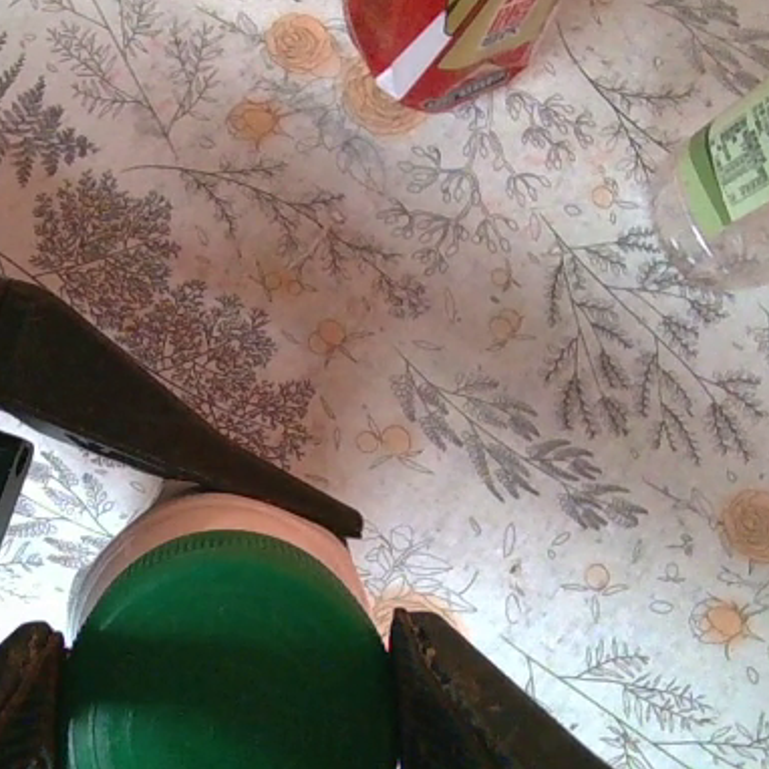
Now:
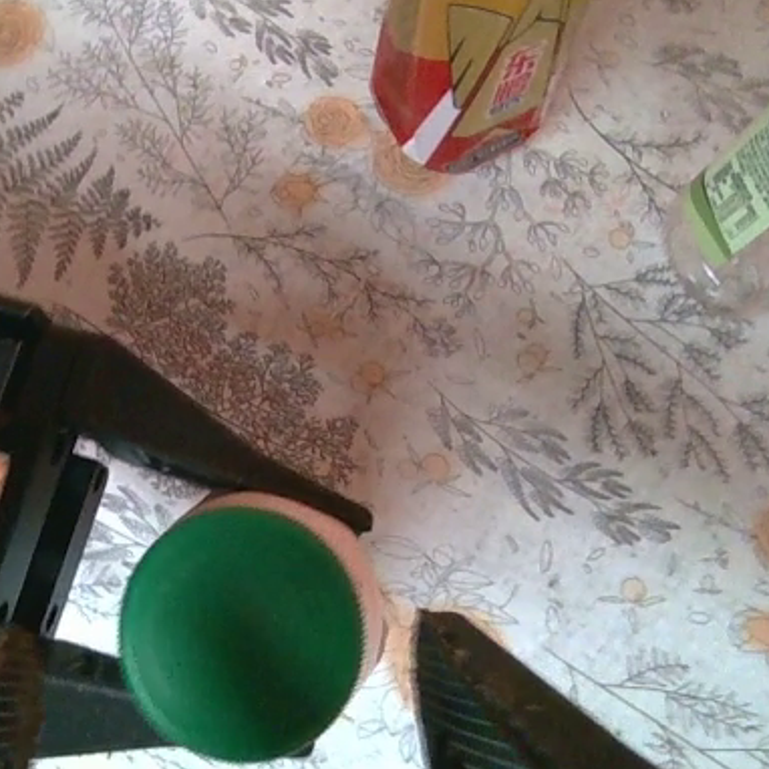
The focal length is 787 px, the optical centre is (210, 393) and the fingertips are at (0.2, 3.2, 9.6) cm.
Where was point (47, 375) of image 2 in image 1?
out of view
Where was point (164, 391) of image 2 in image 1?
[112, 363]
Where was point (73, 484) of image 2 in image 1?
out of view
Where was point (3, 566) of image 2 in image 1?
out of view
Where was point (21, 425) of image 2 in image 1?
out of view
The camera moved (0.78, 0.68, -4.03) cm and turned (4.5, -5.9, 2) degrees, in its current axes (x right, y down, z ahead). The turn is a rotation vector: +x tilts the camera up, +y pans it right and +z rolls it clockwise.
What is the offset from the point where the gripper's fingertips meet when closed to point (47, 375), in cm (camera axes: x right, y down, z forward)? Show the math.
In image 1: out of view, so can't triangulate
Depth: about 17.1 cm
Right of the camera = (x - centre x) * depth / focal length = (47 - 210) * 17.1 / 787 = -3.5 cm
Down from the camera = (y - centre y) * depth / focal length = (375 - 393) * 17.1 / 787 = -0.4 cm
Offset = (right, down, depth) - fingertips = (-3.5, -0.4, 17.1) - (0.2, 3.2, 9.6) = (-3.7, -3.6, 7.5) cm
If I closed now, would that point be between the fingertips? no
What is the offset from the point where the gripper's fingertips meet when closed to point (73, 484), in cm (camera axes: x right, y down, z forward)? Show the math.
In image 1: out of view, so can't triangulate
Depth: about 21.0 cm
Right of the camera = (x - centre x) * depth / focal length = (73 - 210) * 21.0 / 787 = -3.7 cm
Down from the camera = (y - centre y) * depth / focal length = (484 - 393) * 21.0 / 787 = 2.4 cm
Offset = (right, down, depth) - fingertips = (-3.7, 2.4, 21.0) - (0.2, 3.2, 9.6) = (-3.9, -0.8, 11.4) cm
If I closed now, would that point be between the fingertips? no
